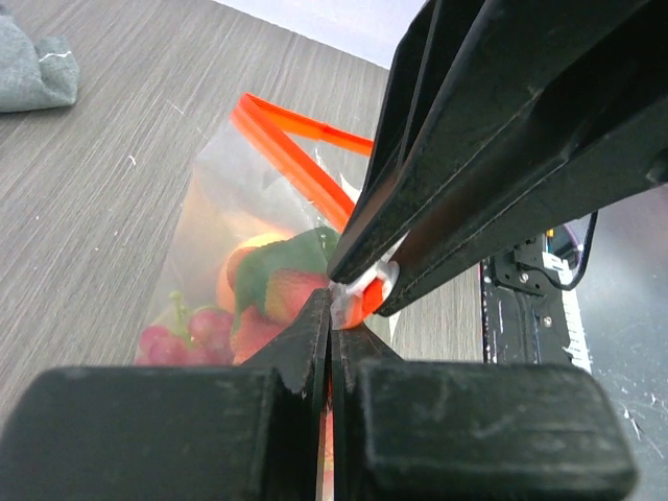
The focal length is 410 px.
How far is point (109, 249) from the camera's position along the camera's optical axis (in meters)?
0.35

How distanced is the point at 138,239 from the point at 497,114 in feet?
1.18

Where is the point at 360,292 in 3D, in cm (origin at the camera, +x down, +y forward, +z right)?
(1.1, 11.1, 0.7)

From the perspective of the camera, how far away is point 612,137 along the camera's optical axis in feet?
0.23

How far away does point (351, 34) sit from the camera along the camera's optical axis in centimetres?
64.4

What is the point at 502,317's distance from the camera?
44.5 cm

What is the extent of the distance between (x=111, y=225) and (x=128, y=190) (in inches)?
1.69

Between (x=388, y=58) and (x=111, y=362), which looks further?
(x=388, y=58)

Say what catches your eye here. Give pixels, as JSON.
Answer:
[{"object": "orange peach", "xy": [227, 282]}]

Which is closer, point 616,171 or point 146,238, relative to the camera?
point 616,171

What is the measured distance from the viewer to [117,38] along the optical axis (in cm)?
49.3

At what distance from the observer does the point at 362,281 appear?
0.11m

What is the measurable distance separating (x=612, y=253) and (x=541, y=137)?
1.907ft

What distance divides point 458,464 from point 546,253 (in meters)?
0.56

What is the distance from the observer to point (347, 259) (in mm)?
109

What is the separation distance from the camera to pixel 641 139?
0.230 ft

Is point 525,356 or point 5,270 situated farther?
point 525,356

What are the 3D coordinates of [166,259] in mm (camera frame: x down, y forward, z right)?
(6, 364, -150)
